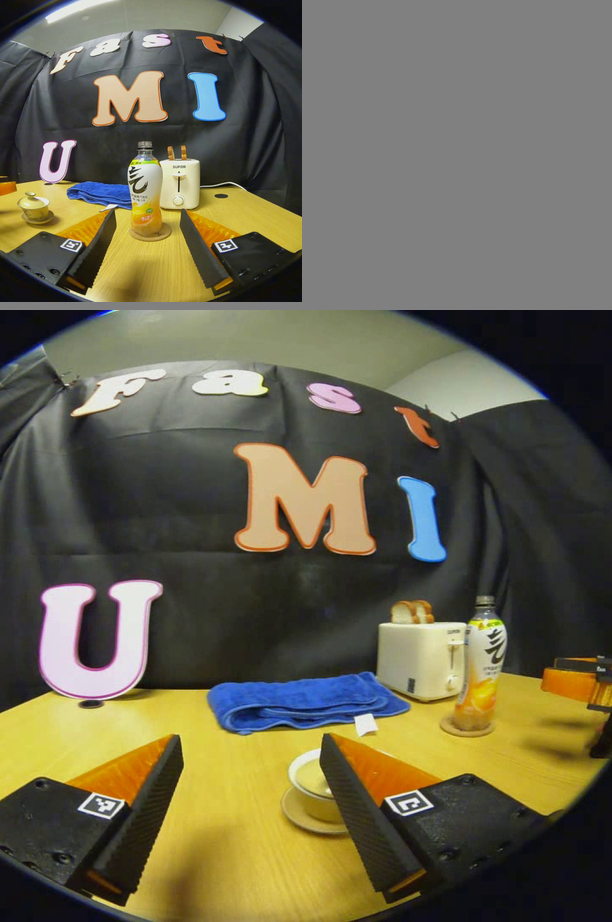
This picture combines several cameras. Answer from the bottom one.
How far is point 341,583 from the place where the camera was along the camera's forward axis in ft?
2.074

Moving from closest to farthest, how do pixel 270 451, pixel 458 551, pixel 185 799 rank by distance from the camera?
pixel 185 799 → pixel 270 451 → pixel 458 551

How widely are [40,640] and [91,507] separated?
0.364m

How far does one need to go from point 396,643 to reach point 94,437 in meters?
0.965

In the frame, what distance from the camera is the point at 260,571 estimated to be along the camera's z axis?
576 mm

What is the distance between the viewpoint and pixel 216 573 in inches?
21.67

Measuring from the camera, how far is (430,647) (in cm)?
46.2

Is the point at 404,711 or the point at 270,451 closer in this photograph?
the point at 404,711

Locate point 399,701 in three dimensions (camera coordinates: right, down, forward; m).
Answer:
(0.179, 0.175, 0.463)

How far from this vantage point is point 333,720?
1.272 ft

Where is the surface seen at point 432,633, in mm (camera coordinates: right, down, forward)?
(234, 34, 462)

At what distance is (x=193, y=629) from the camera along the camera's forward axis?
0.547 metres

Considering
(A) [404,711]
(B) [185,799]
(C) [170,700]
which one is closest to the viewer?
(B) [185,799]

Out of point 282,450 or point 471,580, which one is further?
point 471,580

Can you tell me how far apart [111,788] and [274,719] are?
0.327 metres

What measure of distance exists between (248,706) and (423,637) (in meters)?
0.334

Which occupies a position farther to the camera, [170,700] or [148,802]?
[170,700]

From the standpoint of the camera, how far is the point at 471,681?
12.79 inches

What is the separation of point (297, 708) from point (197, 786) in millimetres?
219

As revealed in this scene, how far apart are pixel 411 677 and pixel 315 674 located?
0.781ft

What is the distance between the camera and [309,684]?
1.783 feet

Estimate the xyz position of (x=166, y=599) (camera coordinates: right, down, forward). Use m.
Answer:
(-0.293, -0.042, 0.523)

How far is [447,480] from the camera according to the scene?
0.763 metres
